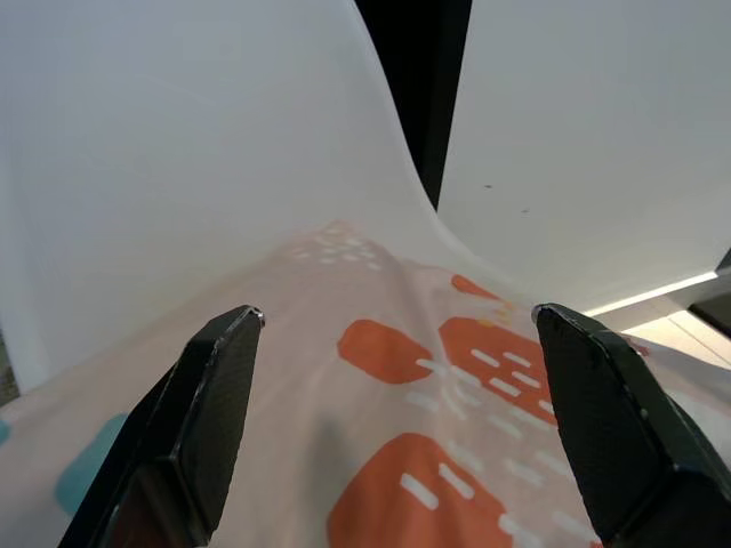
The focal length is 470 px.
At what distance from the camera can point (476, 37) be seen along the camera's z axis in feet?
1.675

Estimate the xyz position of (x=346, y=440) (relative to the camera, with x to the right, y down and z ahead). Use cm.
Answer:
(-1.0, 7.5, 20.8)

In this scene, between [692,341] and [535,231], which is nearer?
[535,231]

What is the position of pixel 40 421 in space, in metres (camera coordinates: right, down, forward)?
(-0.168, 0.077, 0.236)

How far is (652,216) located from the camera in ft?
2.851

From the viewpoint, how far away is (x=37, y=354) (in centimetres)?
29.7

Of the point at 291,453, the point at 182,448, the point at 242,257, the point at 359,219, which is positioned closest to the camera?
the point at 182,448

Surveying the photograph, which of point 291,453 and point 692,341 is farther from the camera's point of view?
point 692,341

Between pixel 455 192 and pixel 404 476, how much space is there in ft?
1.678

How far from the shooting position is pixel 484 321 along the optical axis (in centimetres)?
31.5

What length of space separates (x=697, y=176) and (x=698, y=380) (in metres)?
0.725

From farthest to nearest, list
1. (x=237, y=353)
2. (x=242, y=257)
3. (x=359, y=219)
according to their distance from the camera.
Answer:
(x=359, y=219), (x=242, y=257), (x=237, y=353)

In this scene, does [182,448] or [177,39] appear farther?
[177,39]

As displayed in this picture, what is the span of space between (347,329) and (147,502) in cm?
22.2

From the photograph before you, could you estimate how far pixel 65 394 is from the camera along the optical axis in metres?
0.253

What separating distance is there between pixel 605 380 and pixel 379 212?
1.382 feet

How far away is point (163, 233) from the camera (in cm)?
35.2

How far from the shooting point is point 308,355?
0.263m

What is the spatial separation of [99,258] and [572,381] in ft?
1.040

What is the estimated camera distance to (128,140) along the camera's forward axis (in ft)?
1.045

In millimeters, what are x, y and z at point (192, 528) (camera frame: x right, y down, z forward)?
(-29, 41, 75)

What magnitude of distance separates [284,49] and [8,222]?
0.782 ft

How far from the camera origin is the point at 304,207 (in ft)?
1.449
